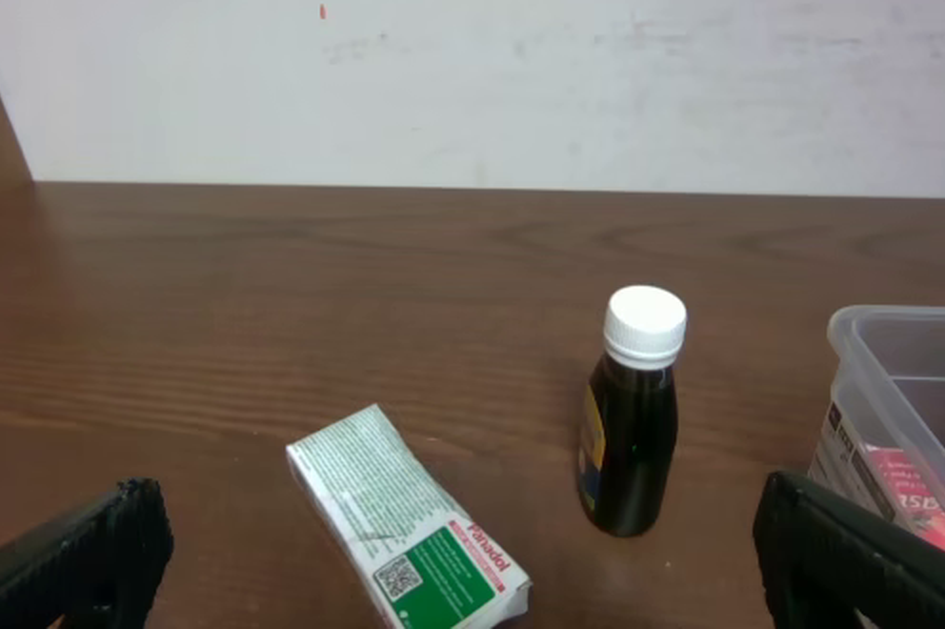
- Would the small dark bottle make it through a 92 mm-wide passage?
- yes
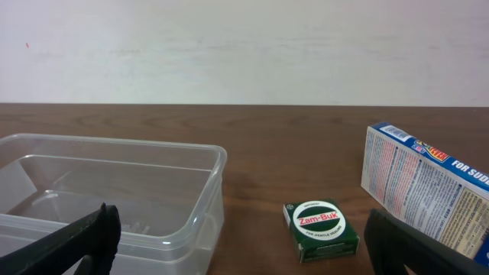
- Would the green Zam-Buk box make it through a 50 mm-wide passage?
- no
